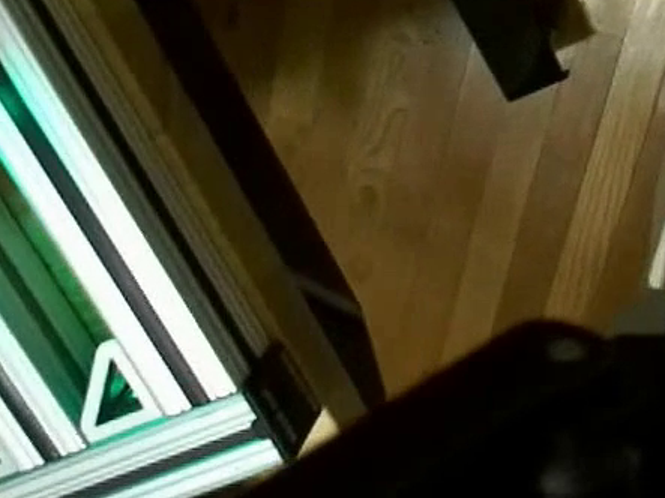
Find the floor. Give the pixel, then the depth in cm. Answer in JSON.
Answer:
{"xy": [442, 174], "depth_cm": 140.4}

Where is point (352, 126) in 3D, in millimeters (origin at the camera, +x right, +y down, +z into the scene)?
(26, -156, 1413)

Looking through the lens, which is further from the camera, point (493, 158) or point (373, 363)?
point (493, 158)

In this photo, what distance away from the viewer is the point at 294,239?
525mm

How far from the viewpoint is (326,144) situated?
143.3cm

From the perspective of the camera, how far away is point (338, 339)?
53.3 centimetres

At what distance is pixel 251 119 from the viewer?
20.77 inches

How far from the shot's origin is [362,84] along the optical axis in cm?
138.5

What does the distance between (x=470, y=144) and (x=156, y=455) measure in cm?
95.2

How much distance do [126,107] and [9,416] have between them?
0.474 feet

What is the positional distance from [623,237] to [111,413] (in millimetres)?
993

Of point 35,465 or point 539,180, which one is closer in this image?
point 35,465

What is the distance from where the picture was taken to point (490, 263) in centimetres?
143.3

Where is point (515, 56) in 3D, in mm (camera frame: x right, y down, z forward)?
(205, -217, 1215)

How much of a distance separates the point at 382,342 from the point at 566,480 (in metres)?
1.415

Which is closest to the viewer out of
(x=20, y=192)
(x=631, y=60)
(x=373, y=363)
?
(x=20, y=192)

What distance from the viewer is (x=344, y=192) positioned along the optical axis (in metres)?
1.456

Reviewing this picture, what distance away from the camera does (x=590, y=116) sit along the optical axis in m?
1.312
